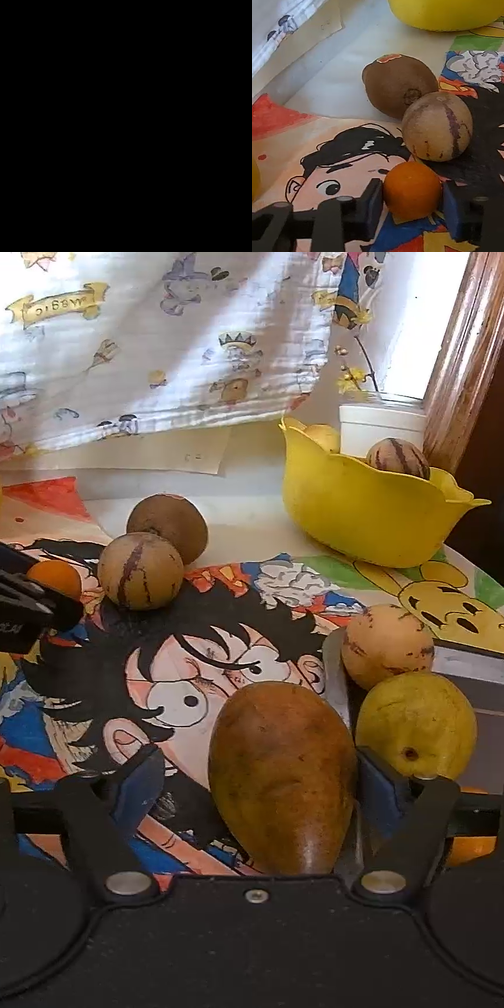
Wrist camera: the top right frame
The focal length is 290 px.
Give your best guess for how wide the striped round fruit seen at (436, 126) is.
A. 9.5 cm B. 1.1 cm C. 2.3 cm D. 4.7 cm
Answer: D
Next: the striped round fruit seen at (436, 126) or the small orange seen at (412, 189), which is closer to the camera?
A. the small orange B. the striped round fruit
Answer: A
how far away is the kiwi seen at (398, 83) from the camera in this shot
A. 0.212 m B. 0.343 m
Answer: A
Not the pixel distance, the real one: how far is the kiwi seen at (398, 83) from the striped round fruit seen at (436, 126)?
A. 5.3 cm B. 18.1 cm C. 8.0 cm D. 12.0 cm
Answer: A
